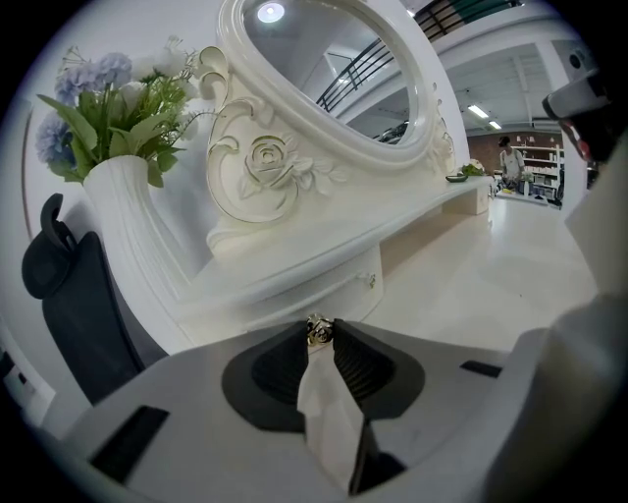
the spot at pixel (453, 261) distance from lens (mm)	177
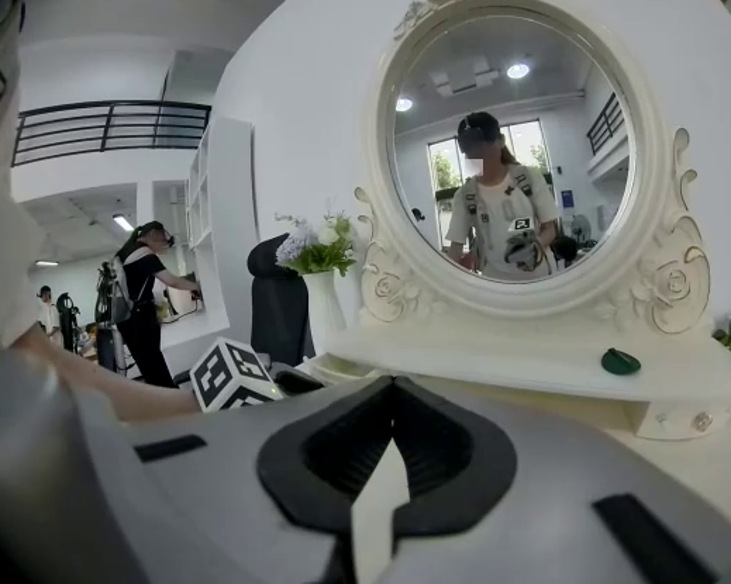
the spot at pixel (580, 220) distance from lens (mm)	216
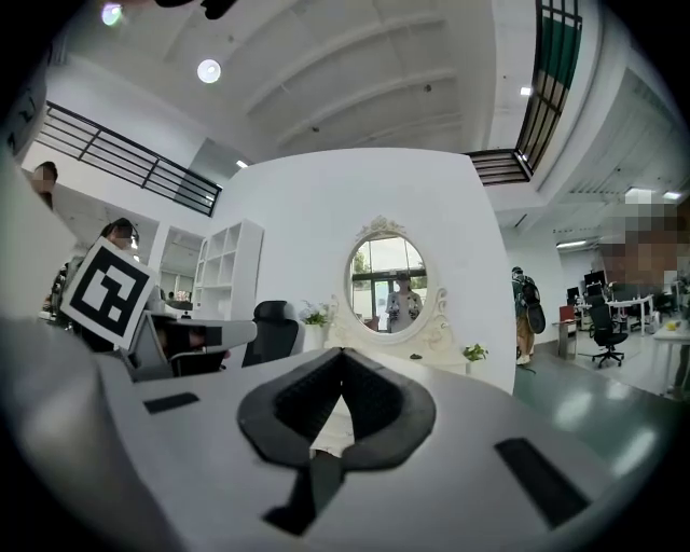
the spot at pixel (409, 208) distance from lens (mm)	893
